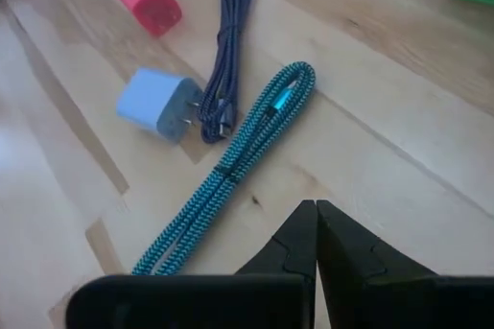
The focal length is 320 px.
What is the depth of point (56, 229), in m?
0.211
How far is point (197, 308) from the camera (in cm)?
3.7
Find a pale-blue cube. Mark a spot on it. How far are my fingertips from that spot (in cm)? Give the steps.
Where the fingertips would meet: at (316, 211), depth ≈ 10.9 cm
Pale-blue cube: at (155, 103), depth ≈ 20.1 cm
Ahead = object depth - fingertip depth = 20.1 - 10.9 = 9.2 cm
Right of the fingertips ≈ -9.4 cm
Down from the fingertips ≈ -5.4 cm
Distance = √(ahead² + right² + down²) = √(9.2² + (-9.4)² + (-5.4)²) = 14.2 cm
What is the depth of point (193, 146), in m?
0.207
